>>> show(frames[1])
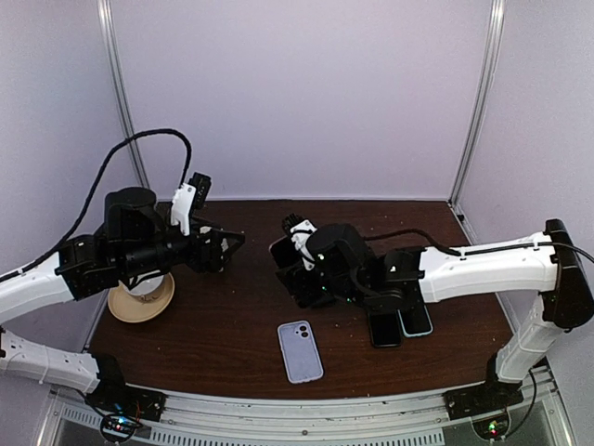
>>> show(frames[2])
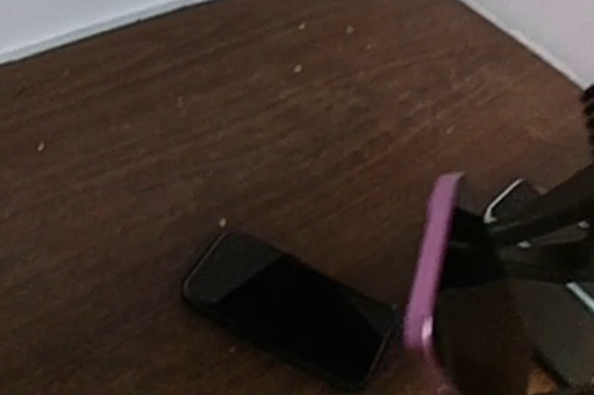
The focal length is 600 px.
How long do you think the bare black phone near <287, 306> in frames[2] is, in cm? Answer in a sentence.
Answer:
The length of the bare black phone near <287, 306> in frames[2] is about 15.1 cm.
